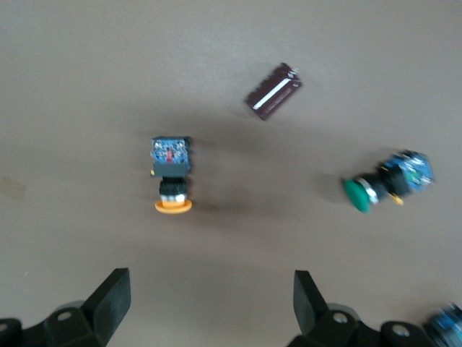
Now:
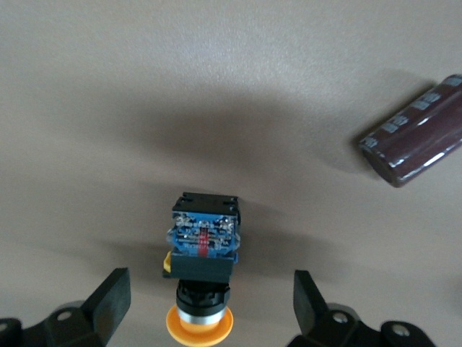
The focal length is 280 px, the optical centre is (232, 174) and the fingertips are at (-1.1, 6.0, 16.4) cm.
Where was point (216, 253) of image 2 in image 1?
[176, 161]
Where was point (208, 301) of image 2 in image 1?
[175, 188]
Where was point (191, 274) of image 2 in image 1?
[164, 173]
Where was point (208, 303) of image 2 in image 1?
[175, 189]
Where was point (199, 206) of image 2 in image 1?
[166, 138]
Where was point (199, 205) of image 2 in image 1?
[166, 137]
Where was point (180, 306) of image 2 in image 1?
[161, 193]
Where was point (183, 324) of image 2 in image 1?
[163, 204]
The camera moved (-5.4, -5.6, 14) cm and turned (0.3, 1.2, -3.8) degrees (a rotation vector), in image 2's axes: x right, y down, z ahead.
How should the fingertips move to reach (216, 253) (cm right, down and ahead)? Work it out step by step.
Same point in image 1: (176, 161)
Lens distortion: small
With the camera's turn undone = (176, 161) rotated by (-0.3, -1.2, 3.8) degrees = (171, 159)
Shift in y = 159 − 253 = -94 px
Pixels from centre = 159 − 174 = -15 px
Depth = (focal length × move down − pixels from centre × move ahead) / shift = (280 × (-5.6) − (-15) × 14) / (-94) = (-1568 − (-210)) / (-94) = -1358 / (-94) = 14.4 cm
Right of the camera = (x − centre x) × depth / focal length = (216 − 232) × 14.4 / 280 = -0.8 cm
Down from the camera = (y − centre y) × depth / focal length = (253 − 174) × 14.4 / 280 = 4.1 cm
From the fingertips = (right, down, depth) − fingertips = (-0.8, 4.1, 14.4) − (-1.1, 6.0, 16.4) = (0.3, -1.9, -2.0) cm
Between the fingers? no
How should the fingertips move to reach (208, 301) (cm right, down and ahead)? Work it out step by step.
Same point in image 1: (175, 188)
Lens distortion: small
With the camera's turn undone = (175, 188) rotated by (-0.3, -1.2, 3.8) degrees = (168, 186)
Shift in y = 186 − 301 = -115 px
Pixels from centre = 186 − 174 = 12 px
Depth = (focal length × move down − pixels from centre × move ahead) / shift = (280 × (-5.6) − 12 × 14) / (-115) = (-1568 − 168) / (-115) = -1736 / (-115) = 15.1 cm
Right of the camera = (x − centre x) × depth / focal length = (208 − 232) × 15.1 / 280 = -1.3 cm
Down from the camera = (y − centre y) × depth / focal length = (301 − 174) × 15.1 / 280 = 6.8 cm
From the fingertips = (right, down, depth) − fingertips = (-1.3, 6.8, 15.1) − (-1.1, 6.0, 16.4) = (-0.2, 0.8, -1.3) cm
Between the fingers? yes
